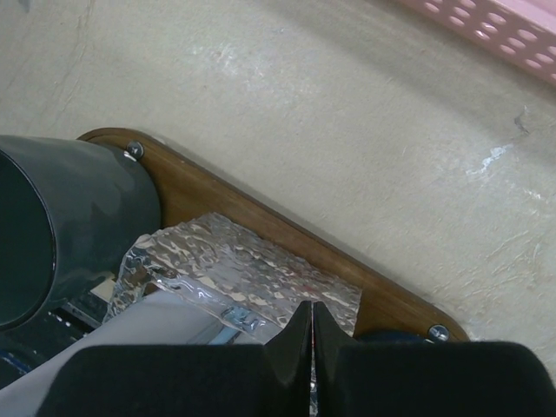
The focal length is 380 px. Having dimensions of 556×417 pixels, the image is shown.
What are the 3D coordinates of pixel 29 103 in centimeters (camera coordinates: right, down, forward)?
(-18.4, -7.8, 30.0)

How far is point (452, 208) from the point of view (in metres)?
0.223

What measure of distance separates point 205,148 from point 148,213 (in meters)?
0.060

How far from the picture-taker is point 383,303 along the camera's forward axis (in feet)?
0.714

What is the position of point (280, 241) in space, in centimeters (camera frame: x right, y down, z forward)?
(0.2, 2.0, 23.1)

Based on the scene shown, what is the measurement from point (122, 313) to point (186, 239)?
47 mm

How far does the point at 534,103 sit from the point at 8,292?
30.2cm

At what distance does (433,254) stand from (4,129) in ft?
1.080

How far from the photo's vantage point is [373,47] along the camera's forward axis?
0.221 metres

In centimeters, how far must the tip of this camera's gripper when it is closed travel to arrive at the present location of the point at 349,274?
8.3

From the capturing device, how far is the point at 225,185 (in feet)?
0.786

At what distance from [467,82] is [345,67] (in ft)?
0.239

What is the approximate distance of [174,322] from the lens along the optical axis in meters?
0.151

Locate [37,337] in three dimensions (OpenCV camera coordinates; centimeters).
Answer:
(-19.9, 10.8, 33.4)

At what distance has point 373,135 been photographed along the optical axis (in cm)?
23.0

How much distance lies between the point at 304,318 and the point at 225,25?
0.667 ft

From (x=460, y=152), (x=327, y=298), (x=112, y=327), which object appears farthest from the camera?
(x=460, y=152)

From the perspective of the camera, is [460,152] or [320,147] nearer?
[460,152]

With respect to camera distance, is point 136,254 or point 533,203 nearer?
point 136,254

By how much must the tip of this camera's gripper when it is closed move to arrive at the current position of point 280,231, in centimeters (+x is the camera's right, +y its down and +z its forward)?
(-1.2, -2.4, 8.6)

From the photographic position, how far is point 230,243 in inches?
8.11

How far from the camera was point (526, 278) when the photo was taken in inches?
8.50

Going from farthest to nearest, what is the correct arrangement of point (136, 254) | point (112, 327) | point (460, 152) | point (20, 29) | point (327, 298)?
1. point (20, 29)
2. point (460, 152)
3. point (327, 298)
4. point (136, 254)
5. point (112, 327)

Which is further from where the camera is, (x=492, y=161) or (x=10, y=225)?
(x=10, y=225)

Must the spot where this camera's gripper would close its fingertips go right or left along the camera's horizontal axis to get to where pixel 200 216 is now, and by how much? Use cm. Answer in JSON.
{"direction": "left", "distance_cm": 5.8}

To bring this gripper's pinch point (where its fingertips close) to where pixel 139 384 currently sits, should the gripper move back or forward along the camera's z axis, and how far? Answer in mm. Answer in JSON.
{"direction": "back", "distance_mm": 112}

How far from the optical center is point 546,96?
19.8cm
